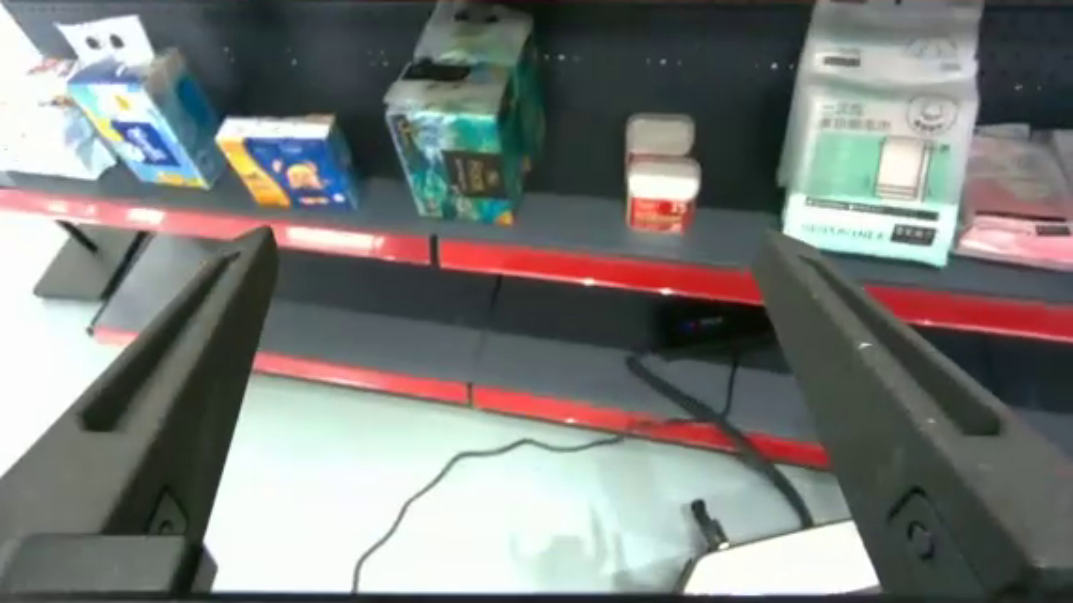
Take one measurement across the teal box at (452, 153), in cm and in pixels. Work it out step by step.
Actual span ≈ 19.5 cm
Endpoints: (447, 217), (461, 66)
Apparent span = √((461 - 447)² + (217 - 66)²) = 152 px
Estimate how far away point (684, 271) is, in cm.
74.5
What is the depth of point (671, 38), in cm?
79.6
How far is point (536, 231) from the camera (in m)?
0.796
